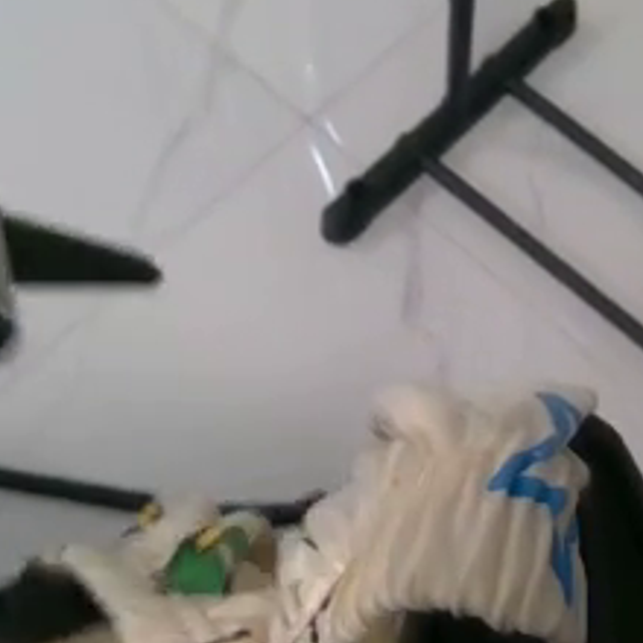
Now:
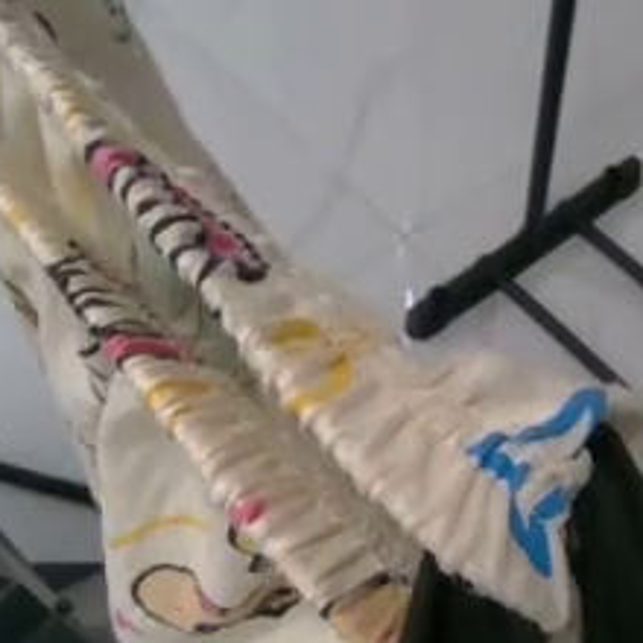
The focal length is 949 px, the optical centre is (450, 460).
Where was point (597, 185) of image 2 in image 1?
[526, 33]
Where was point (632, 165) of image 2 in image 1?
[565, 4]
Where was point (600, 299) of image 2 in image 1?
[540, 173]
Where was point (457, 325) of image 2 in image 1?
[381, 221]
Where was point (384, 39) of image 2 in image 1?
out of view
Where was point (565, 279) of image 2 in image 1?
[498, 151]
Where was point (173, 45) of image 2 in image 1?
out of view
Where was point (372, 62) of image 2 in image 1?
out of view
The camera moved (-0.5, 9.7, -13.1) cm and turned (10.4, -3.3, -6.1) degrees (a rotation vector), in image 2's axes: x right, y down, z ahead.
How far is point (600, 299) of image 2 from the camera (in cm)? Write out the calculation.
Same point in image 1: (540, 173)
Lens distortion: small
Corrected for the turn = (540, 173) rotated by (-10.4, 3.3, 6.1) degrees = (612, 365)
Shift in y = 365 − 299 = 66 px
Pixels from centre = 365 − 460 = -95 px
Depth = (focal length × move down − pixels from centre × move ahead) / shift = (949 × 9.7 − (-95) × (-13.1)) / 66 = (9205.3 − 1244.5) / 66 = 7960.8 / 66 = 120.6 cm
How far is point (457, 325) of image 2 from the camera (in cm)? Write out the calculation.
Same point in image 1: (381, 221)
Lens distortion: small
Corrected for the turn = (381, 221) rotated by (-10.4, 3.3, 6.1) degrees = (453, 395)
Shift in y = 395 − 325 = 70 px
Pixels from centre = 395 − 460 = -65 px
Depth = (focal length × move down − pixels from centre × move ahead) / shift = (949 × 9.7 − (-65) × (-13.1)) / 70 = (9205.3 − 851.5) / 70 = 8353.8 / 70 = 119.3 cm
